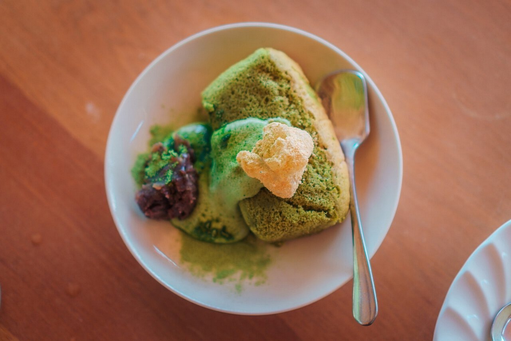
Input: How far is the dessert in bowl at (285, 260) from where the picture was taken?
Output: About 30.0 centimetres.
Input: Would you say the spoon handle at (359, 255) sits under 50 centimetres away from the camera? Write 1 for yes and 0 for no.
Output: 1
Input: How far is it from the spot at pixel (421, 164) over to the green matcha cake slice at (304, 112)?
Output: About 9.2 centimetres.
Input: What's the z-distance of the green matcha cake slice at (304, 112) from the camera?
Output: About 28.6 centimetres.
